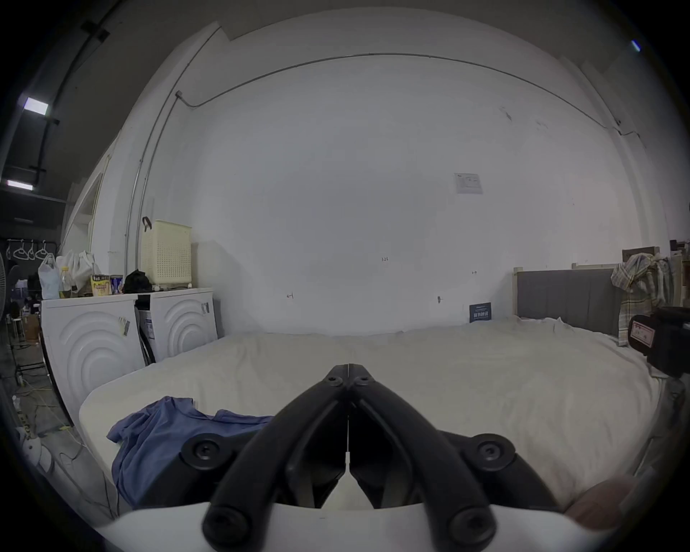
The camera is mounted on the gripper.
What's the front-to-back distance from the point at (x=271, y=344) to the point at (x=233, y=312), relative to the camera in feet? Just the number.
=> 1.2
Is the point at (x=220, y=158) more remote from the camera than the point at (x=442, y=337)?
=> Yes.
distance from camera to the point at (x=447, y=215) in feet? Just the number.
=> 4.0
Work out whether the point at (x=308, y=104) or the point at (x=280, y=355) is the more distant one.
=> point at (x=308, y=104)
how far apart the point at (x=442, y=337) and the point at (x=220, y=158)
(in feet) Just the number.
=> 7.3
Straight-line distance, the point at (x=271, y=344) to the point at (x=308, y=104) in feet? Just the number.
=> 6.3
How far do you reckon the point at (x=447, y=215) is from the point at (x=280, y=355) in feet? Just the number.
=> 4.2
